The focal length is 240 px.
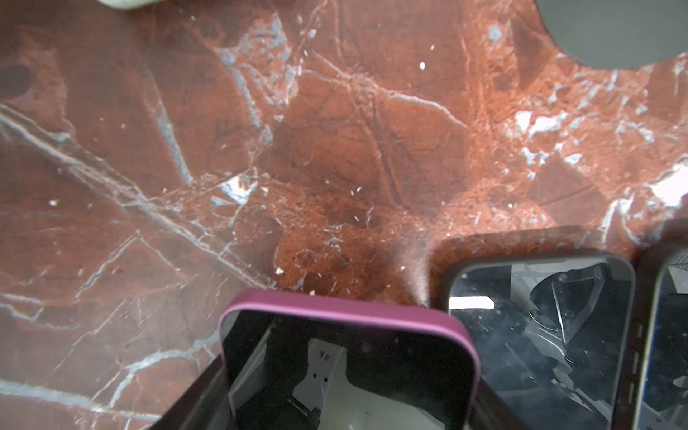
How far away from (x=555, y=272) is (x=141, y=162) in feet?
0.512

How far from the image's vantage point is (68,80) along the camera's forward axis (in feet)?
0.264

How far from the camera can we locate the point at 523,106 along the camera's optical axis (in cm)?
8.9

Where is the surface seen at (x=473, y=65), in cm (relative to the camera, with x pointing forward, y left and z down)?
(8.6, -4.7, -5.0)

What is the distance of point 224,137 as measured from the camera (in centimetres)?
8.6

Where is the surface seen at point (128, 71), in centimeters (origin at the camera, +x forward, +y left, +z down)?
(8.1, 7.2, -4.5)

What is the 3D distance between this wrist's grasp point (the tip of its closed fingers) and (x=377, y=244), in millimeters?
42

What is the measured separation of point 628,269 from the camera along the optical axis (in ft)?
0.298

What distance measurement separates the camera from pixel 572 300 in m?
0.093

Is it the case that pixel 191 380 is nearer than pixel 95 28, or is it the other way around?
pixel 95 28

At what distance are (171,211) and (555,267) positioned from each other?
0.144m

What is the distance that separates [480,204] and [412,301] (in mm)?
45

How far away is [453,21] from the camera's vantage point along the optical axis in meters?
0.083

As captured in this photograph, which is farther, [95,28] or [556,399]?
[556,399]

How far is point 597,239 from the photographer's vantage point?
0.325 feet

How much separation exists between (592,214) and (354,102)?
104 mm

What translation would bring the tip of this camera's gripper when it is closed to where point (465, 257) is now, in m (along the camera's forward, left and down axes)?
(0.003, -0.050, -0.034)

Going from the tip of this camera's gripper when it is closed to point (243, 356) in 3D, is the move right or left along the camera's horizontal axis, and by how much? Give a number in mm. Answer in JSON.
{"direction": "left", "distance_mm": 28}

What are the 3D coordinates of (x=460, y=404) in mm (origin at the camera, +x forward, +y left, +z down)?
(66, -32, 48)

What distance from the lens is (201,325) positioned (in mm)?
96

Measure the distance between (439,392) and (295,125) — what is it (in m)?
0.089

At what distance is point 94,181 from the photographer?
86 millimetres

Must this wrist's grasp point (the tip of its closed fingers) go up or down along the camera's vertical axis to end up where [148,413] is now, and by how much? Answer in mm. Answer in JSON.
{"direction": "down", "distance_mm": 28}

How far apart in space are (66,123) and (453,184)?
0.138 meters
